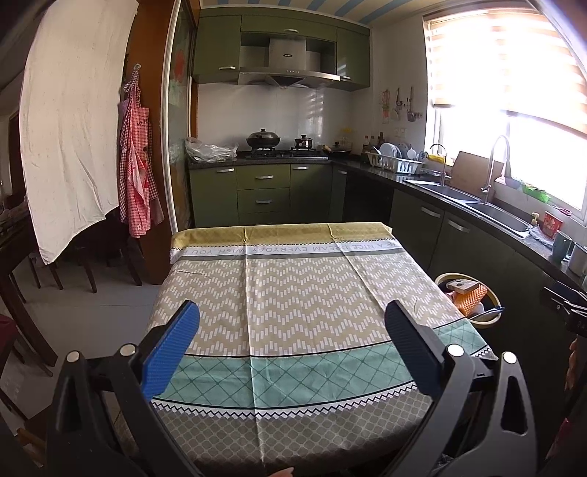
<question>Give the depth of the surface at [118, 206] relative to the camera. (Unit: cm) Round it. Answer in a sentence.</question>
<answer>The z-distance from the camera to the surface at [118, 206] is 99 cm.</answer>
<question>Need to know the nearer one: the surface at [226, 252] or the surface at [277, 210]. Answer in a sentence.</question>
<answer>Of the surface at [226, 252] and the surface at [277, 210], the one in front from the camera's view is the surface at [226, 252].</answer>
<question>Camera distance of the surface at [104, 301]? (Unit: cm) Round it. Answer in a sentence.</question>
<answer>The surface at [104, 301] is at a depth of 118 cm.</answer>
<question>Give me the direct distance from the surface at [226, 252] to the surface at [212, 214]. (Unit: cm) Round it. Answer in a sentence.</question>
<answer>As the crow flies, the surface at [226, 252] to the surface at [212, 214] is 144 cm.</answer>
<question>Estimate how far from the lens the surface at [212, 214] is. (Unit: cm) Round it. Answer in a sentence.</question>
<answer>The range from the camera to the surface at [212, 214] is 186 cm.</answer>
